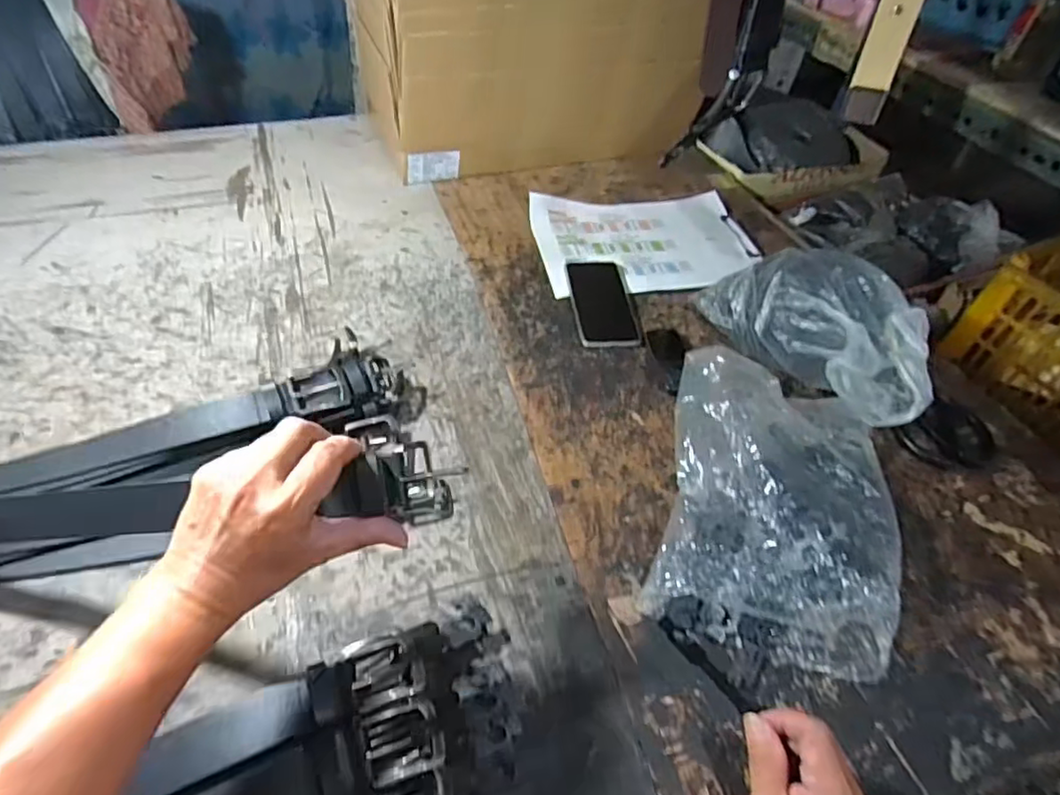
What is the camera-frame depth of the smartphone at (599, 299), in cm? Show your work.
Opposite edges: (593, 261), (613, 347)
Real size across the line of sight ≈ 11.7 cm
Size in the image = √((613 - 593)² + (347 - 261)²) = 88 px
Focal length ≈ 610 px
Distance from the camera = focal length · real size / size in the image = 610 · 11.7 / 88 = 81.1 cm
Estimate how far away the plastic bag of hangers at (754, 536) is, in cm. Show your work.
Opposite edges: (823, 398), (772, 663)
Real size across the line of sight ≈ 26.2 cm
Size in the image = √((823 - 772)² + (663 - 398)²) = 270 px
Distance from the camera = focal length · real size / size in the image = 610 · 26.2 / 270 = 59.2 cm
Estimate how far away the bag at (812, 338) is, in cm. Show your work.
Opposite edges: (713, 284), (931, 404)
Real size across the line of sight ≈ 28.2 cm
Size in the image = √((931 - 713)² + (404 - 284)²) = 249 px
Distance from the camera = focal length · real size / size in the image = 610 · 28.2 / 249 = 69.1 cm
